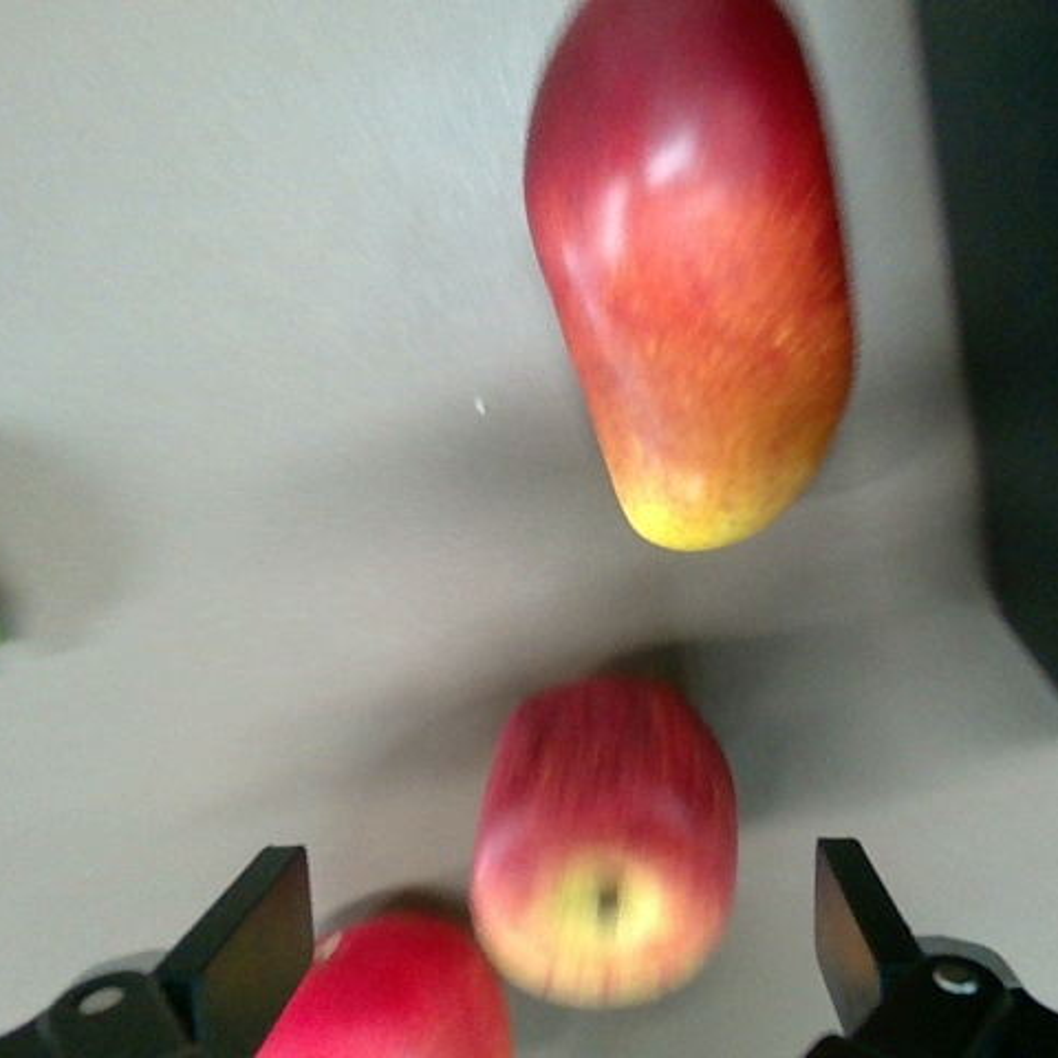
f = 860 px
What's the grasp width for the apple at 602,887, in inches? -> 2.2 in
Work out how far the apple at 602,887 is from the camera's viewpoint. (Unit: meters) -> 0.180 m
